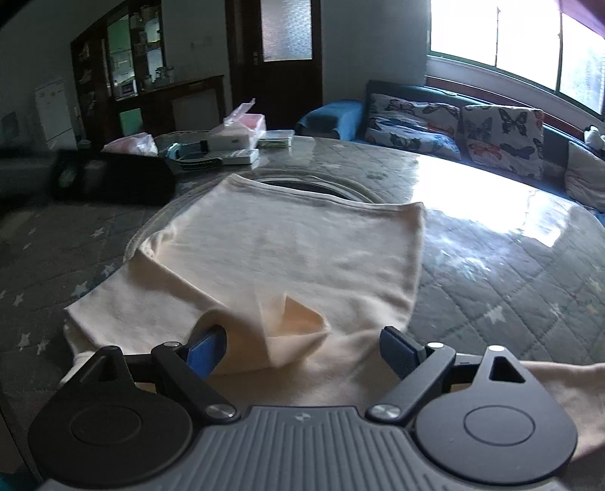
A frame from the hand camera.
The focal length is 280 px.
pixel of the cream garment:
column 295, row 242
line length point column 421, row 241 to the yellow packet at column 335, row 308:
Not found.
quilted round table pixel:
column 492, row 272
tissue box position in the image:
column 238, row 132
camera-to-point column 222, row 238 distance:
0.295 meters.
